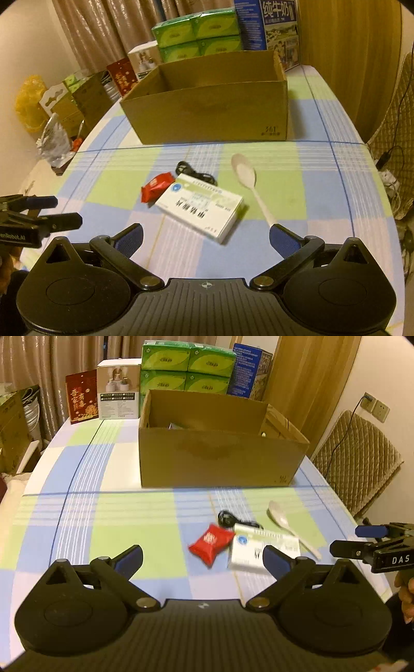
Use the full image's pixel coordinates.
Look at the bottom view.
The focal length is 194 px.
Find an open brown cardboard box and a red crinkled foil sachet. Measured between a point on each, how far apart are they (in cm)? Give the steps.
Open brown cardboard box: at (217, 463), depth ≈ 35.8 cm
Red crinkled foil sachet: at (211, 543), depth ≈ 29.4 cm
Offset in the image plane ≈ 13.7 cm
Depth offset = 35.8 - 29.4 = 6.4 cm
Distance = √(offset in the image plane² + depth offset²) = √(13.7² + 6.4²) = 15.1 cm
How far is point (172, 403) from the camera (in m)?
0.453
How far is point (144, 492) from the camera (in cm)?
37.3
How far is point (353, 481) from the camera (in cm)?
74.6
